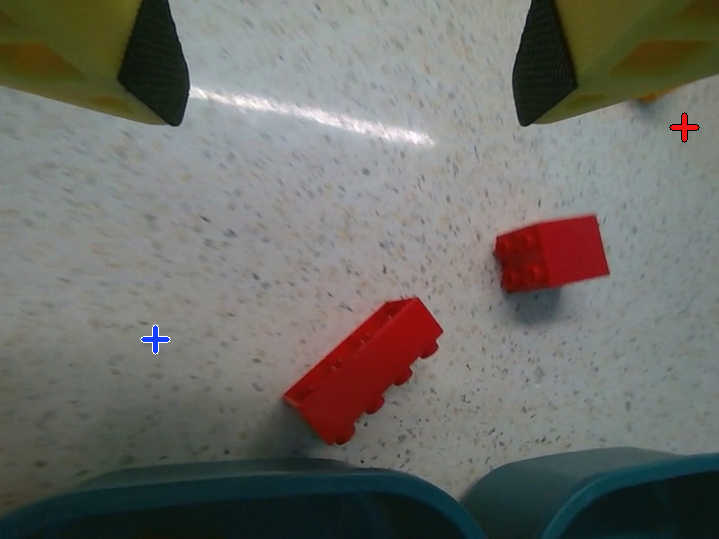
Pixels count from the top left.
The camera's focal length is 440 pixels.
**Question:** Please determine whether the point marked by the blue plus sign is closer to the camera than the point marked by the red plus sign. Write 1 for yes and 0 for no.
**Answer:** 1

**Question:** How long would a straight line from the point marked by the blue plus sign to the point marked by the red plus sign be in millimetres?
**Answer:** 353 mm.

